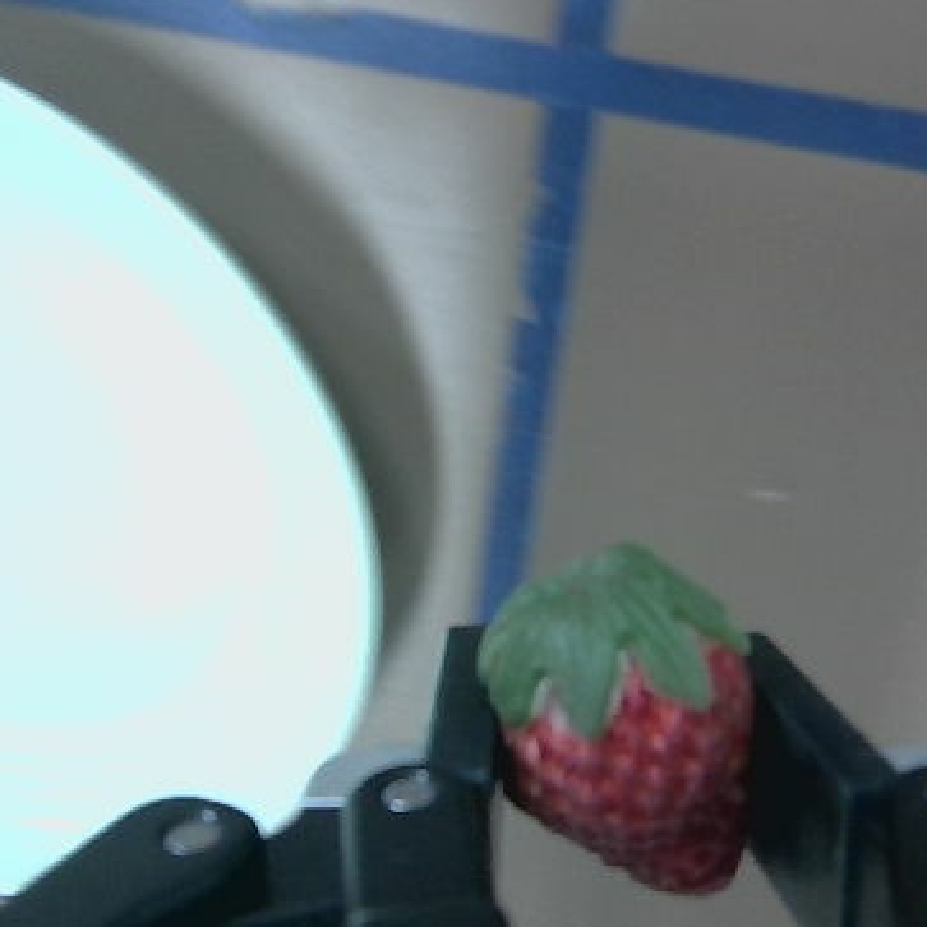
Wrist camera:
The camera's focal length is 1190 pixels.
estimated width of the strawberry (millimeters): 28
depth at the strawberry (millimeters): 127
